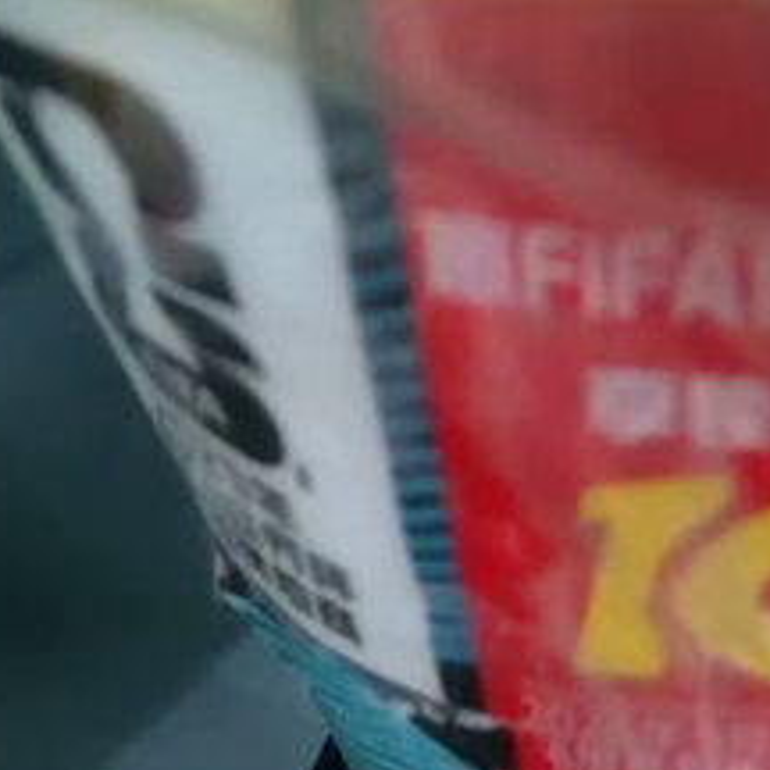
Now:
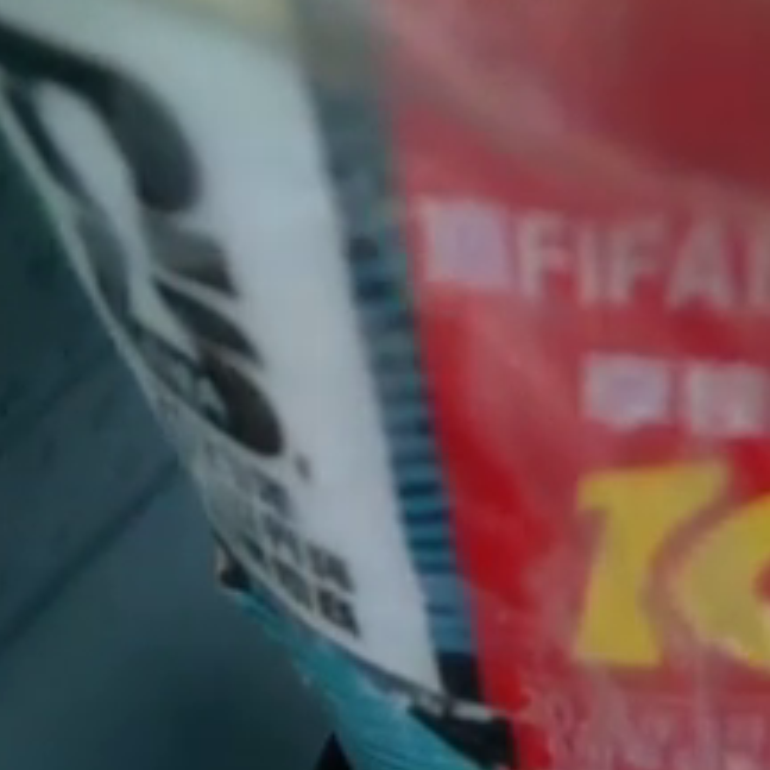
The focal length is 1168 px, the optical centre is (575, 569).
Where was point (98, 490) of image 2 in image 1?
out of view
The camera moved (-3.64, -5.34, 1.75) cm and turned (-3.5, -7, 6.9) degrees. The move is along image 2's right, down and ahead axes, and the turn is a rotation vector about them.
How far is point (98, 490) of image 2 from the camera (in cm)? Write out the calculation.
In image 1: out of view, so can't triangulate
Depth by eye ≈ 32.5 cm
